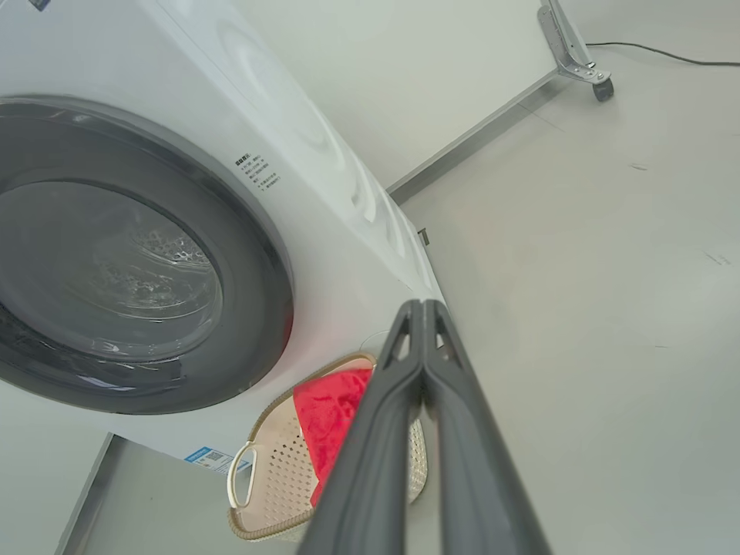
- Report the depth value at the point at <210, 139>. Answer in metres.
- 0.441 m, roughly.
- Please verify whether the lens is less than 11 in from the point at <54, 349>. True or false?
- false
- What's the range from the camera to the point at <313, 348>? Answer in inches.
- Somewhere near 24.1 in.
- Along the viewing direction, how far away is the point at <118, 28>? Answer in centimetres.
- The camera is 38.0 cm from the point at <118, 28>.
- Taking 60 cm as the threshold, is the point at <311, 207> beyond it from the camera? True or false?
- false
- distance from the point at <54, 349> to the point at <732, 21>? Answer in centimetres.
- Estimated: 146.2 cm.
